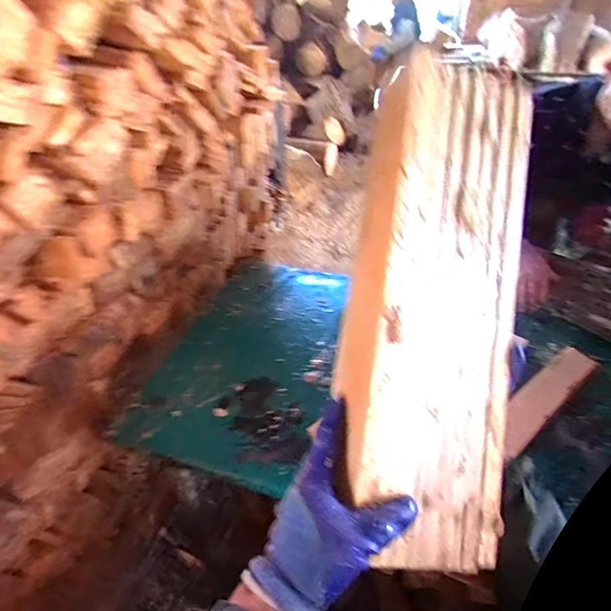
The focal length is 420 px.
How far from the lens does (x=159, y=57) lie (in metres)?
0.798

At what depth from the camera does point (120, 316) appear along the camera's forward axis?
95.4 centimetres

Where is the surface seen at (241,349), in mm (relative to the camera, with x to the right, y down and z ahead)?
(-154, 104, 1016)

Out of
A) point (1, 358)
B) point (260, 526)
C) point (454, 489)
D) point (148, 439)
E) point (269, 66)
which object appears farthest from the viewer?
point (260, 526)

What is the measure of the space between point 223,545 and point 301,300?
793 millimetres

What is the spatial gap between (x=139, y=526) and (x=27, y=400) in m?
0.607

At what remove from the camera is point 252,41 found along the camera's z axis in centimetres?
111.4

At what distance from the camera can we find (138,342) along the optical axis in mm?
1029

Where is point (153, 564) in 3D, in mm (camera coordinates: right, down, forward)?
(-514, 874, 1428)

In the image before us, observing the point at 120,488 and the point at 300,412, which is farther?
the point at 120,488

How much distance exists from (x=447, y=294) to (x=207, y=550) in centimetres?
122.8

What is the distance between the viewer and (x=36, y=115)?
632mm

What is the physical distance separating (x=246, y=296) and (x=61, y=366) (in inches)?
19.08

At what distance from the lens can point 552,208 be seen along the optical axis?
1.235m

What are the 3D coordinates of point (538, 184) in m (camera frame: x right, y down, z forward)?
(0.639, -0.332, 1.159)

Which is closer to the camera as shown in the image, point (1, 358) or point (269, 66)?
point (1, 358)

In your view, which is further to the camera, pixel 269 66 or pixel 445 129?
pixel 269 66

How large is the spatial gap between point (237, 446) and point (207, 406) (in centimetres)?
11.9

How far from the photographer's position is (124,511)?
111.6cm

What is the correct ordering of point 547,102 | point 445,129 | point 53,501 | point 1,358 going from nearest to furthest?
point 445,129
point 1,358
point 53,501
point 547,102

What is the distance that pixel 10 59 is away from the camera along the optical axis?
1.847ft

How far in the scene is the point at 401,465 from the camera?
360 millimetres

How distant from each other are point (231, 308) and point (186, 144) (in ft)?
1.379
